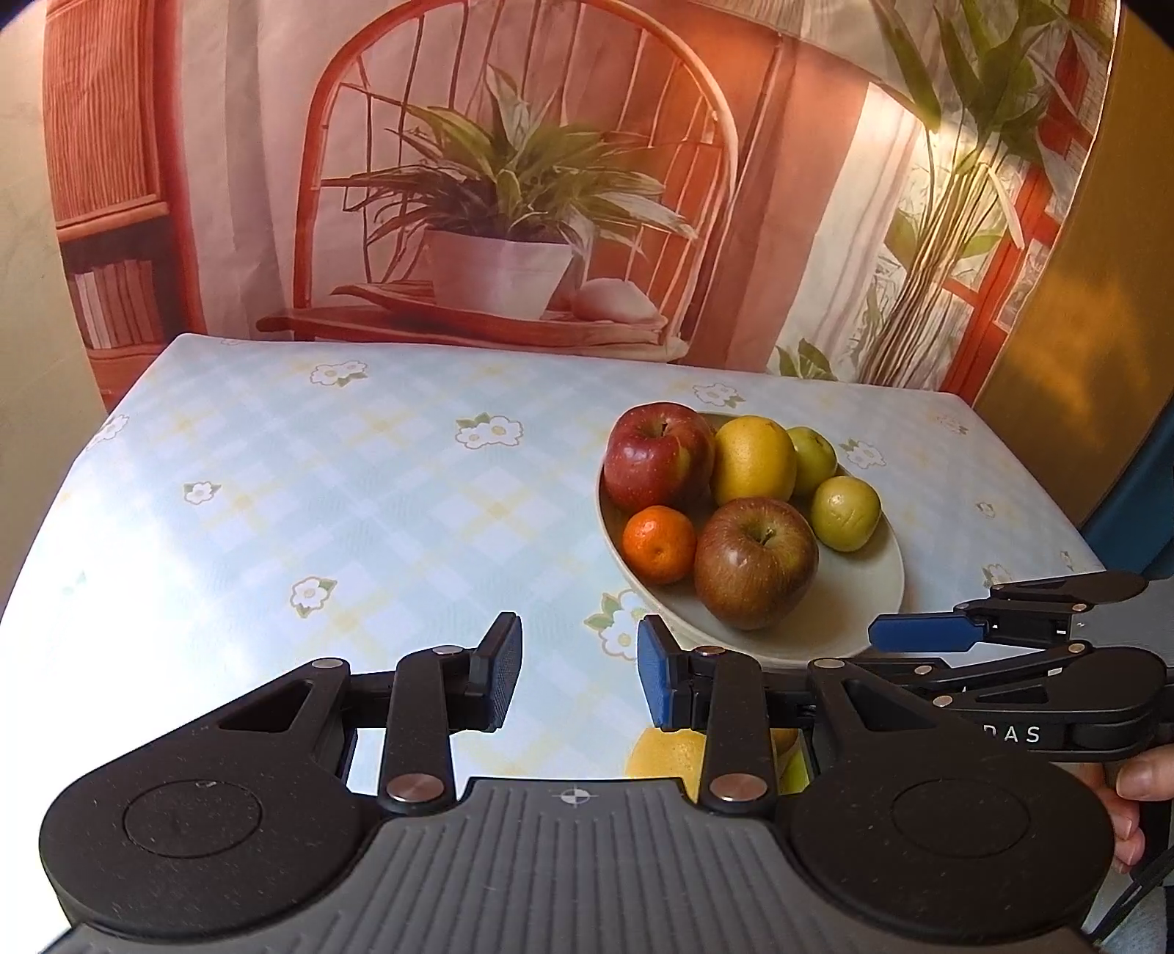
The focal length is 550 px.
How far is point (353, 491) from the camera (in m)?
0.305
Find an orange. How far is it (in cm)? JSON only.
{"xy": [658, 544], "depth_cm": 26.8}
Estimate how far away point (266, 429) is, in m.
0.330
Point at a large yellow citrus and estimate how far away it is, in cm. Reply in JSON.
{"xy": [756, 461], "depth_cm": 29.8}
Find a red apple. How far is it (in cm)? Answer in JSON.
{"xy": [658, 459], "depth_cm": 28.1}
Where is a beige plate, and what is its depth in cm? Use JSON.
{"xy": [853, 588], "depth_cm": 30.6}
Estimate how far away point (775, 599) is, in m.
0.240
